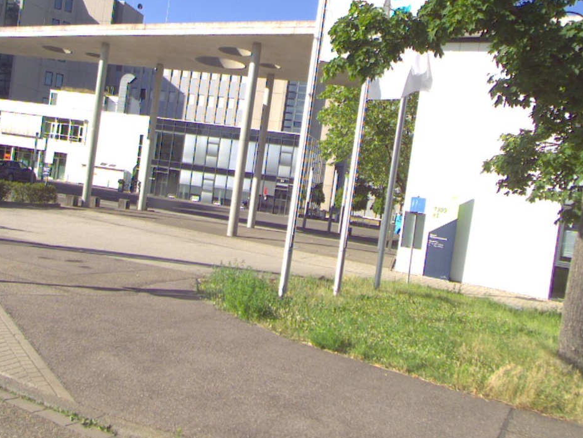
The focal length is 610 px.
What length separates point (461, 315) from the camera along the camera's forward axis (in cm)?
1227

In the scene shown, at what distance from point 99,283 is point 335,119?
30.6 m

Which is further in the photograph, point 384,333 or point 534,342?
point 534,342

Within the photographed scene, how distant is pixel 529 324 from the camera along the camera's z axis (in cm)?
1321

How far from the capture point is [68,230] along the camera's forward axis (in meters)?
18.0

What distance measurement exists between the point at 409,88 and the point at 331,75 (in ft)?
15.6

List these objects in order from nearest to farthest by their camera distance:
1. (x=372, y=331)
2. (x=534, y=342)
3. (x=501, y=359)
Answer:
(x=501, y=359) < (x=372, y=331) < (x=534, y=342)

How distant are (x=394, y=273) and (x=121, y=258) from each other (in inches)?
431

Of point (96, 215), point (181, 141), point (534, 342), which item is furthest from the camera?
point (181, 141)

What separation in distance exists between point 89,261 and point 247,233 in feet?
54.6

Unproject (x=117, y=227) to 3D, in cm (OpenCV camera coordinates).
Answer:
(-649, 32, 2242)

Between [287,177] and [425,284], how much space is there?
42.8 metres

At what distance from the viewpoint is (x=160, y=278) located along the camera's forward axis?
988cm

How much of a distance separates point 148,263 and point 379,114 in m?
25.1

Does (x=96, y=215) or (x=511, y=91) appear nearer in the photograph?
(x=511, y=91)

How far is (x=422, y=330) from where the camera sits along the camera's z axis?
9652mm

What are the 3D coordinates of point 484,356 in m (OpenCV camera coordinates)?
(2.59, 1.78, 8.62)

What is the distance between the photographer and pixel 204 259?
600 inches

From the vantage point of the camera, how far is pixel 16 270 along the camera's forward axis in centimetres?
883

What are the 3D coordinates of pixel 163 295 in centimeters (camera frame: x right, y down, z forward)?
(-179, 102, 845)

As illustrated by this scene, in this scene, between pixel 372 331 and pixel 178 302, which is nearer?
pixel 178 302

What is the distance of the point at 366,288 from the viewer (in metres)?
14.1

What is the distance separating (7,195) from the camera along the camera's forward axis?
2450 centimetres
